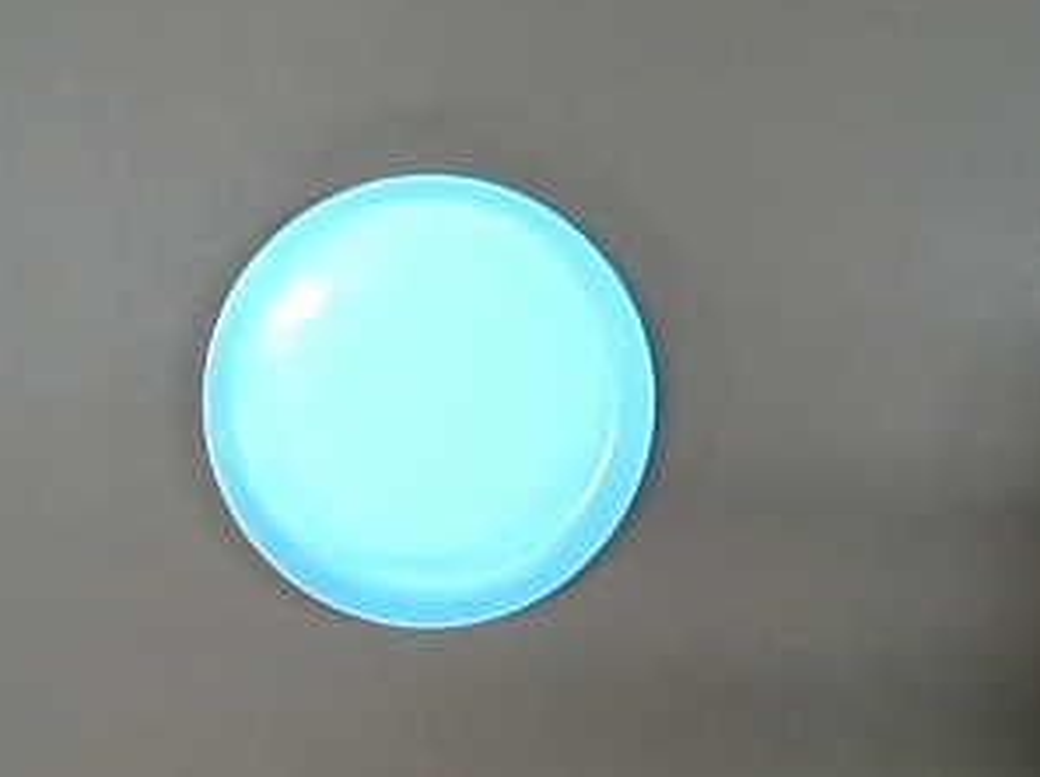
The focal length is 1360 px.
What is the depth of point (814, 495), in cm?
58.6
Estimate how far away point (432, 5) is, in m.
0.557
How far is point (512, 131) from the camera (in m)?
0.564
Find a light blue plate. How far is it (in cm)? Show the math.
Position in the image: (428, 400)
Opposite edges: (204, 402), (656, 402)
Size in the image = 656 - 204 = 452 px
Physical size ≈ 18.9 cm
Distance from the camera = focal length · physical size / size in the image = 1360 · 18.9 / 452 = 56.9 cm
